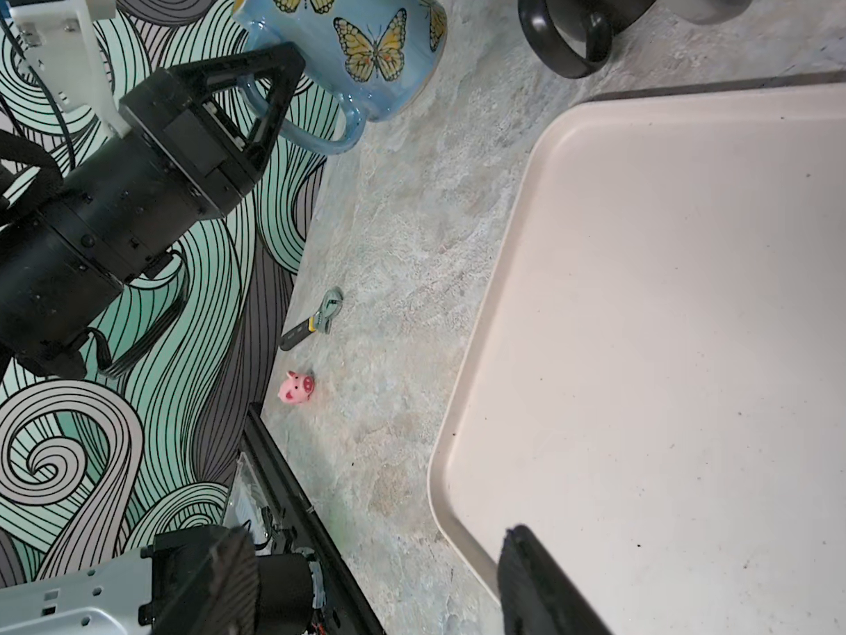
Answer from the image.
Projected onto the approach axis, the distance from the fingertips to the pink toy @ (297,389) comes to 36.3 centimeters.
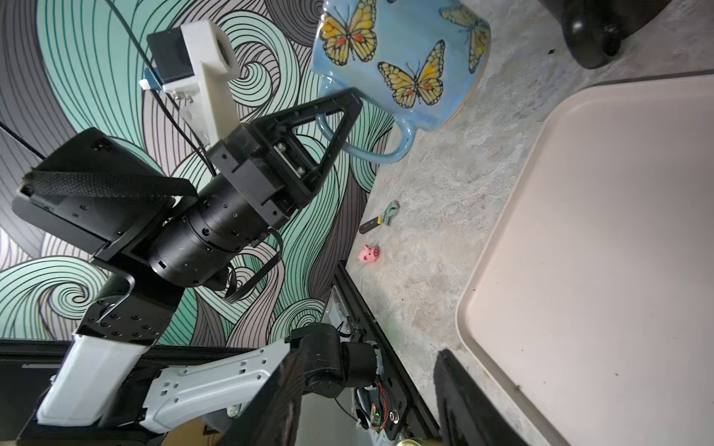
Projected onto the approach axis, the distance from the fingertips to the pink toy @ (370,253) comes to 37.1 centimeters.
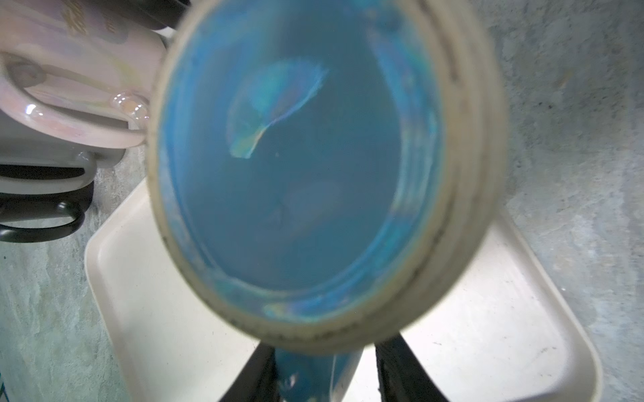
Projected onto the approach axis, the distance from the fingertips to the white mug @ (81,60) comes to 11.8 centimeters.
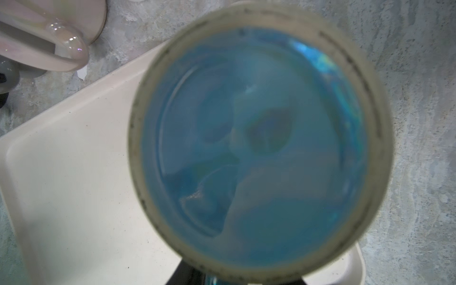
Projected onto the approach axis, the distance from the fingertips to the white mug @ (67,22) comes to 12.6 centimeters.
